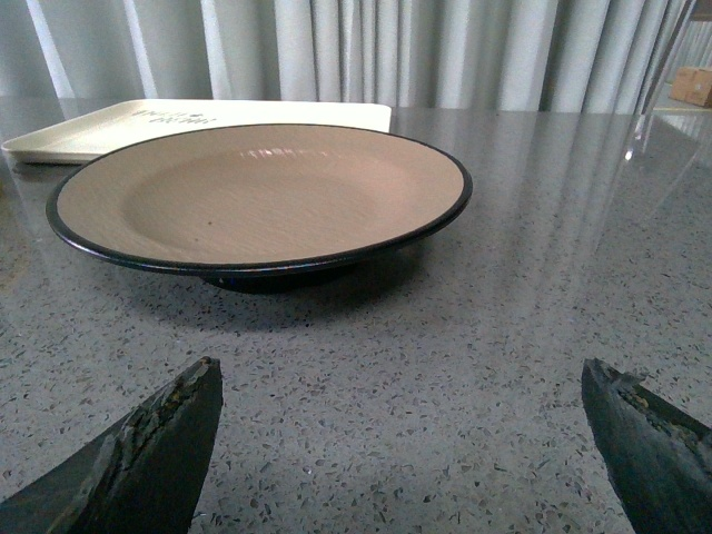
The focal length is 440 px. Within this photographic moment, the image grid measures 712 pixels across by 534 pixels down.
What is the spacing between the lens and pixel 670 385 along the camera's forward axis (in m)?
0.177

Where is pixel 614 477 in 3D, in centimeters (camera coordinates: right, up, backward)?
(5.2, -4.2, -8.9)

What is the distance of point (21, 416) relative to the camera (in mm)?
162

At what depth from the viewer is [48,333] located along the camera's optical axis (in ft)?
0.672

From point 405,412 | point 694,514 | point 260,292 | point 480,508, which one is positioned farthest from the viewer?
point 260,292

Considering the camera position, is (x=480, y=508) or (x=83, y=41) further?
(x=83, y=41)

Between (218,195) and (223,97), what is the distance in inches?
19.20

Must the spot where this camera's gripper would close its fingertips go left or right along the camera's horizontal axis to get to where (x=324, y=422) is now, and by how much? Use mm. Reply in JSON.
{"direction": "left", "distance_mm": 19}

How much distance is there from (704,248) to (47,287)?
1.293 feet

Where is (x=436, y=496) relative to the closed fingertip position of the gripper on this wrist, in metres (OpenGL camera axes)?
(0.017, -0.047, -0.035)

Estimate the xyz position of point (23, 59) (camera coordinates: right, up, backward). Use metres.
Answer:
(-0.553, 0.355, -0.731)

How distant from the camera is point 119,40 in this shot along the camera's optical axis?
0.713 m

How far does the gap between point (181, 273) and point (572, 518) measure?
15.3 centimetres

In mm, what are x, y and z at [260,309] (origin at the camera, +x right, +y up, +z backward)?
(-48, -19, -221)

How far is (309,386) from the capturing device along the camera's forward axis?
0.576 feet

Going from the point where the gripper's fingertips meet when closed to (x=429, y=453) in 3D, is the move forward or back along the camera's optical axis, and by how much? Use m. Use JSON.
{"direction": "forward", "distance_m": 0.049}

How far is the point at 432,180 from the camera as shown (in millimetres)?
264

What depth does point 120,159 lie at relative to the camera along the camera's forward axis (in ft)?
0.904

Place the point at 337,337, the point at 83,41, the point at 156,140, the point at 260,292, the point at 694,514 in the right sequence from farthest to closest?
the point at 83,41
the point at 156,140
the point at 260,292
the point at 337,337
the point at 694,514

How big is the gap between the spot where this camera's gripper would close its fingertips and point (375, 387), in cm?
7.9

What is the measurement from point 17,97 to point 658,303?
94.1 cm

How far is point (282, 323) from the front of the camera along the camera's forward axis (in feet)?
0.696

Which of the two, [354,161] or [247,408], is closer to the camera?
[247,408]

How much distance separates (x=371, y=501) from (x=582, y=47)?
0.699 metres

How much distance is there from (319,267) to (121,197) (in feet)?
0.473

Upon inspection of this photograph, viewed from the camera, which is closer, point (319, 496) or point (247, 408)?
point (319, 496)

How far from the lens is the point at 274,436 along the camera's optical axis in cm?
15.5
